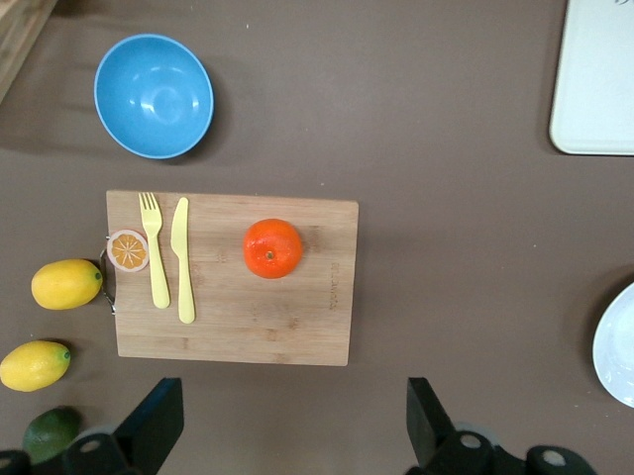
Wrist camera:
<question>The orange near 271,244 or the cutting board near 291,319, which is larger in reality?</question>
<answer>The cutting board.</answer>
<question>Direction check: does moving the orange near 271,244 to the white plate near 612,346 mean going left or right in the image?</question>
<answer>Right.</answer>
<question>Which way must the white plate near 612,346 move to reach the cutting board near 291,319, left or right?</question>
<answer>Left.</answer>
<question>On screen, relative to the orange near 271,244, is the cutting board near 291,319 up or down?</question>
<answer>Down.</answer>
